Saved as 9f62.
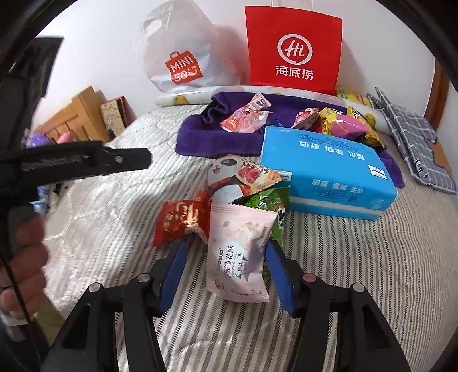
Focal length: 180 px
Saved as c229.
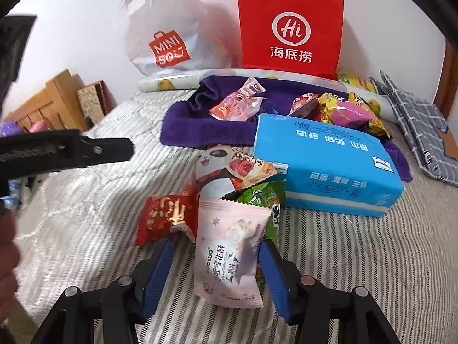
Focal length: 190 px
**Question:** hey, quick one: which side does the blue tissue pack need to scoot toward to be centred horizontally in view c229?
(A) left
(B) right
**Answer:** (A)

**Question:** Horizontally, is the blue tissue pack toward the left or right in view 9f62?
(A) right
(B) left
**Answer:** (A)

